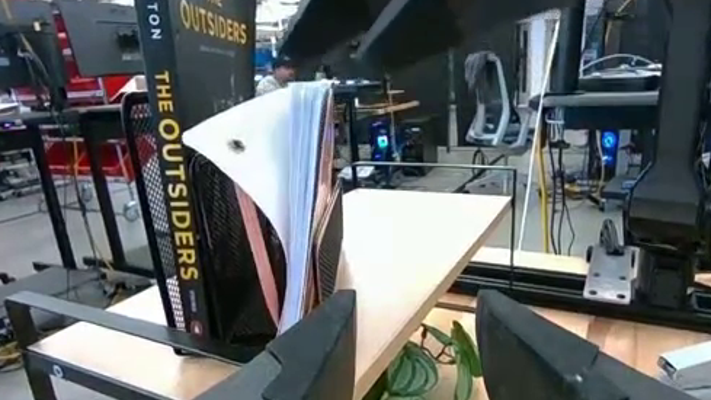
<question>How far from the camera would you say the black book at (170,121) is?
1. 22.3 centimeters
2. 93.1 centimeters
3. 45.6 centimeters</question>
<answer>1.</answer>
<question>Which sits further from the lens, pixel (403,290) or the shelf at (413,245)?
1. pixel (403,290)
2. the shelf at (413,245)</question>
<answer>2.</answer>
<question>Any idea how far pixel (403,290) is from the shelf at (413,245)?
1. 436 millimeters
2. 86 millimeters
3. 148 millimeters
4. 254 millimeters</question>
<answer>2.</answer>
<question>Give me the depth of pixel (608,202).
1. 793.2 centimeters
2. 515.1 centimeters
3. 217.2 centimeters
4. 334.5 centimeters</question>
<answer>4.</answer>
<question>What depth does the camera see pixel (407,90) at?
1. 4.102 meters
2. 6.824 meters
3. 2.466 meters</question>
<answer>1.</answer>
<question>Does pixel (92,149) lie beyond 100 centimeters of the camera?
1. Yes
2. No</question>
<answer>1.</answer>
